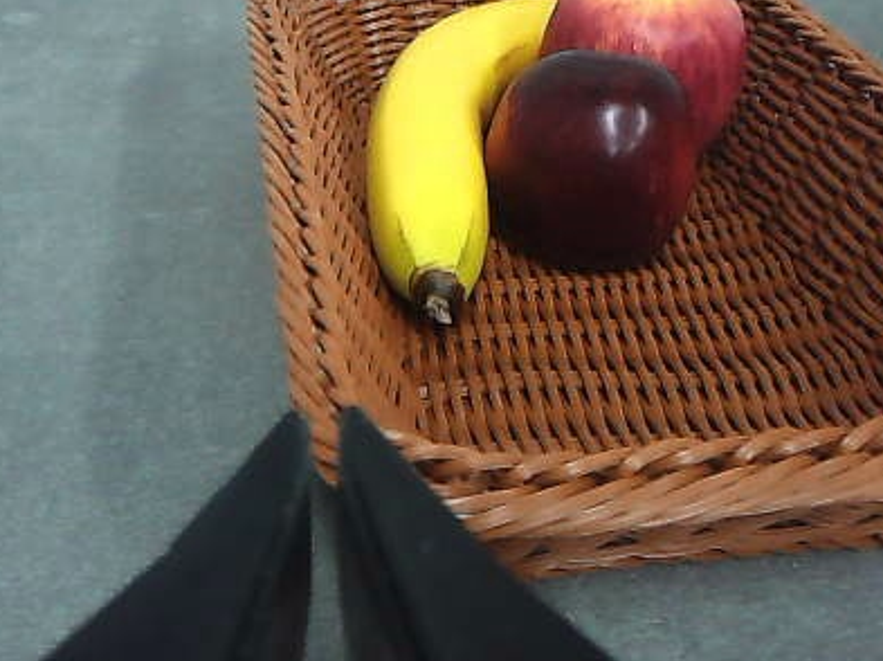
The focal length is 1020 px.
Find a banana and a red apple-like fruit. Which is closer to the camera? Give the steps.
Banana: pixel (450, 75), depth: about 35.7 cm
Red apple-like fruit: pixel (589, 154), depth: about 29.9 cm
Depths: 29.9 < 35.7
Closer: red apple-like fruit
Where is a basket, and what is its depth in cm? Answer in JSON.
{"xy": [798, 383], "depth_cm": 28.2}
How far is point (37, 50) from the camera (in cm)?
50.9
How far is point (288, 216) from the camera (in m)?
0.268
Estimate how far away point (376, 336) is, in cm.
27.1
